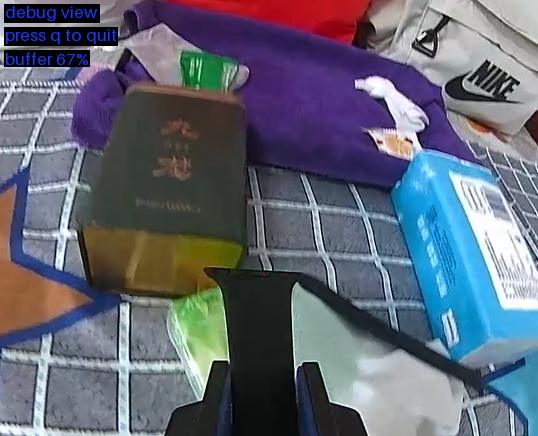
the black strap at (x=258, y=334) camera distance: 11.5 cm
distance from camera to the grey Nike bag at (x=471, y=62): 44.8 cm
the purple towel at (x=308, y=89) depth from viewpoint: 39.9 cm
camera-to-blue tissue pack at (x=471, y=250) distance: 23.5 cm
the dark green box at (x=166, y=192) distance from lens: 18.3 cm
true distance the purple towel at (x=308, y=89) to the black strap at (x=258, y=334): 33.4 cm
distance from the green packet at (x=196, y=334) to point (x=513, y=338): 18.7 cm
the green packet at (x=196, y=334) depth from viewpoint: 17.9 cm
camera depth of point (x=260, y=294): 12.0 cm
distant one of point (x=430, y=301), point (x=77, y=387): point (x=430, y=301)
